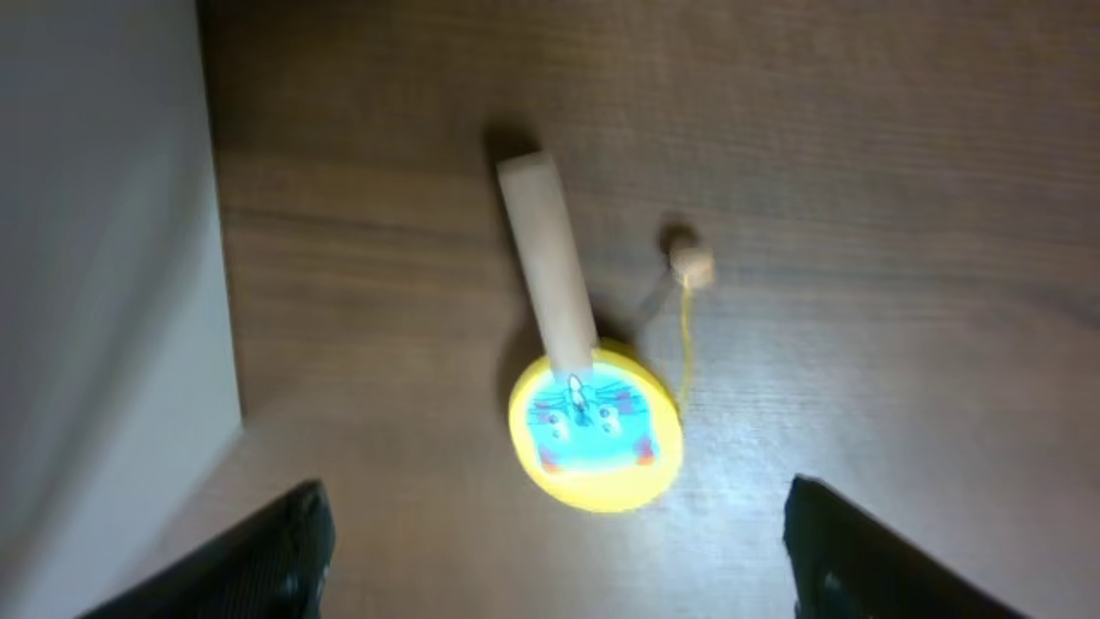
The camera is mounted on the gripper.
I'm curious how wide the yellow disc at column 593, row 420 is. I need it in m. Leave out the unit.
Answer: 0.048
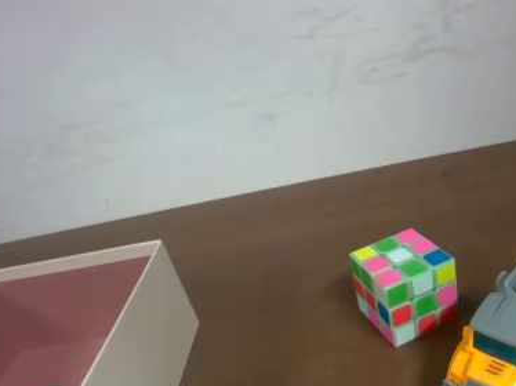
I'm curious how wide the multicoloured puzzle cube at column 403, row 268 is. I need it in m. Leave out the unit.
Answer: 0.079
